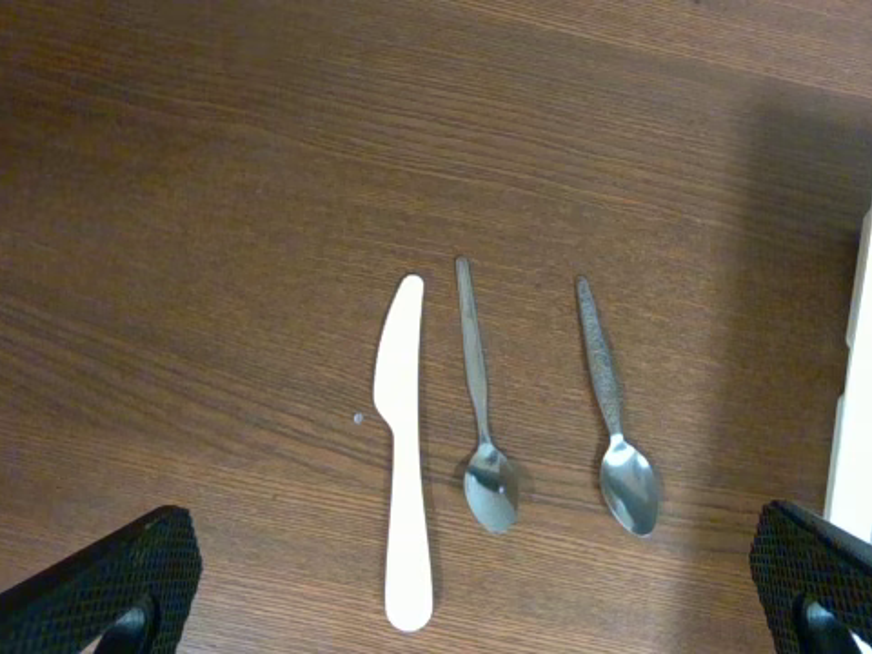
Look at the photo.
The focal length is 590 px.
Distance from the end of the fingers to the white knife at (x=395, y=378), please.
The white knife at (x=395, y=378) lies roughly 21.3 cm from the fingertips.
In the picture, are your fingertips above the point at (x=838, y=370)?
No.
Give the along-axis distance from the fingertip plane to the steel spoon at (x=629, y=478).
The axial distance from the jaws to the steel spoon at (x=629, y=478) is 16.4 cm.
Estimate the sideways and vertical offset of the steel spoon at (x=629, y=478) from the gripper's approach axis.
To center the steel spoon at (x=629, y=478) on the tool axis, the gripper moves 7.6 cm right and 12.7 cm down.
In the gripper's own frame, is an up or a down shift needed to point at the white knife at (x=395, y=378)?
To aim directly at the white knife at (x=395, y=378), the end effector must shift, in its own frame, down.
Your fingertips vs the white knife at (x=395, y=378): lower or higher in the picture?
The fingertips are lower in the picture.
